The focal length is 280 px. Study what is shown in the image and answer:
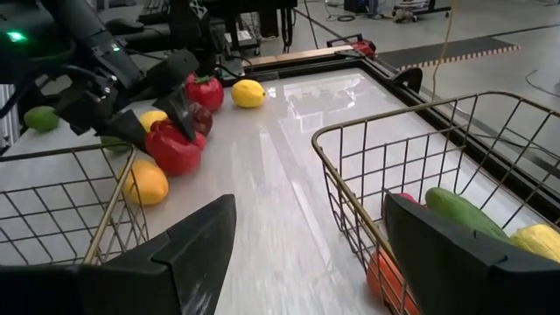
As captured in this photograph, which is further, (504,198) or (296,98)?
(296,98)

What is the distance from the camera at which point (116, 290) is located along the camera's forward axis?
0.043 m

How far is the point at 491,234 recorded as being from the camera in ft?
0.817

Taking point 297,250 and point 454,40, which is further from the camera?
point 454,40

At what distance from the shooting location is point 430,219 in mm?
81

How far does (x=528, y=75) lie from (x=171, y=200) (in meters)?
3.186

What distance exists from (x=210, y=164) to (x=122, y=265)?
38.7 centimetres

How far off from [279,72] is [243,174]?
353 mm

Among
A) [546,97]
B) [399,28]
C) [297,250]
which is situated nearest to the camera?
[297,250]

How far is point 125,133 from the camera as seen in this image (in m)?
0.370

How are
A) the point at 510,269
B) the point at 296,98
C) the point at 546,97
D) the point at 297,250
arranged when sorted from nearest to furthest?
1. the point at 510,269
2. the point at 297,250
3. the point at 296,98
4. the point at 546,97

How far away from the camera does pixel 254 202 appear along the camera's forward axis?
1.200 feet

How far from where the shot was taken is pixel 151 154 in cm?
38.1

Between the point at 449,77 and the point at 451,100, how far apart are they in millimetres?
2703

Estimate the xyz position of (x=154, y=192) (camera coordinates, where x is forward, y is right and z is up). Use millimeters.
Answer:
(348, -159, -40)

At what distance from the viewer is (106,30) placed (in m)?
0.316

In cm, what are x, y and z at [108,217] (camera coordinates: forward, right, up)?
(19.5, -12.1, -4.0)

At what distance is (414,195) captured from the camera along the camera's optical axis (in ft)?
1.164

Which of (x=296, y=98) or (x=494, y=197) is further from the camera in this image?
(x=296, y=98)

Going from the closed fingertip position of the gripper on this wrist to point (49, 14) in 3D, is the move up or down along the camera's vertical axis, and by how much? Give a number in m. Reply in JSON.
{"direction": "up", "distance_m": 0.156}

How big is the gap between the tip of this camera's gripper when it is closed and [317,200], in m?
0.256

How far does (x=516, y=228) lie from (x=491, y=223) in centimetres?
7.1

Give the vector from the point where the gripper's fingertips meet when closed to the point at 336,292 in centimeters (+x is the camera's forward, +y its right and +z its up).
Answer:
(15.7, 3.9, -10.7)

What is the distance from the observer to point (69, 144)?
509mm

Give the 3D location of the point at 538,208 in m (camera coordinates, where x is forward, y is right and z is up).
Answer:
(0.318, 0.288, -0.056)

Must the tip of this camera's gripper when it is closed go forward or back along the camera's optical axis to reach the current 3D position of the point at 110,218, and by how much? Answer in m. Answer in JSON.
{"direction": "forward", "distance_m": 0.096}

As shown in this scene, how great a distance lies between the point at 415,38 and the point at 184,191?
12.126 ft
